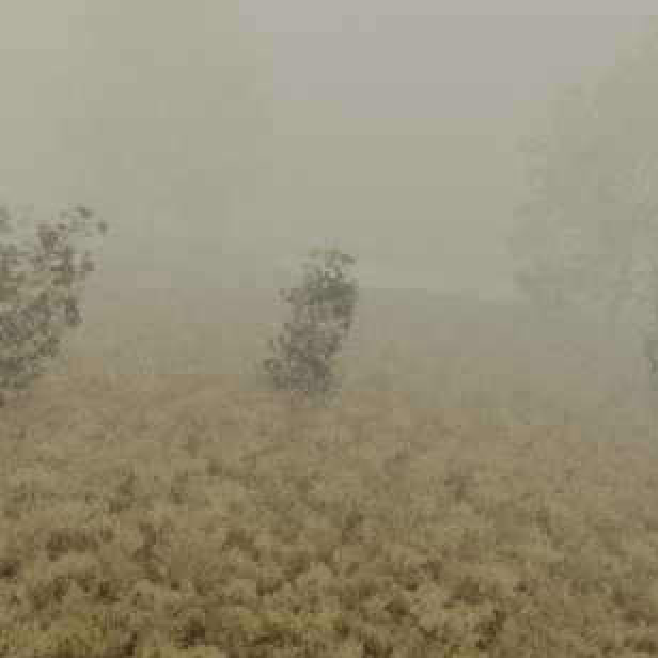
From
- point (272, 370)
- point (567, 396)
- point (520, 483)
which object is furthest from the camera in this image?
point (567, 396)

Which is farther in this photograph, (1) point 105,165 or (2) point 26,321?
(1) point 105,165

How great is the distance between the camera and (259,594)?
27.1 feet

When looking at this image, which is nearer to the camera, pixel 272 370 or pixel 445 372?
pixel 272 370

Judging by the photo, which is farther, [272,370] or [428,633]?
[272,370]

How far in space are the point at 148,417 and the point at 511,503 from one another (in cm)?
689

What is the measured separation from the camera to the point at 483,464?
1263 centimetres

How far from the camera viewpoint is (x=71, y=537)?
8.45 meters

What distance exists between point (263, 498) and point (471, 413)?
7905 millimetres

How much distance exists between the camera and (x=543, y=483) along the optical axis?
38.8 ft

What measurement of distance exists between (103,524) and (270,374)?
784 cm

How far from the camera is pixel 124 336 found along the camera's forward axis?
17.5 m

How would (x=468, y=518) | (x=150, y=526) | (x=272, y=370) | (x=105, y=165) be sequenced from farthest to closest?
(x=105, y=165) > (x=272, y=370) > (x=468, y=518) > (x=150, y=526)

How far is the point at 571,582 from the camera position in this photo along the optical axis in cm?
900

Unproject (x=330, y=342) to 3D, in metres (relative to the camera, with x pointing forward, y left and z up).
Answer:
(14.92, 0.00, -0.32)

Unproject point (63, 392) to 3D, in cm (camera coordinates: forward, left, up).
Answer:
(1354, 536, -128)

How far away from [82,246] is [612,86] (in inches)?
1072

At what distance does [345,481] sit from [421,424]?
4.06 metres

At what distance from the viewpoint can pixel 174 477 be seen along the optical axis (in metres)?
9.85
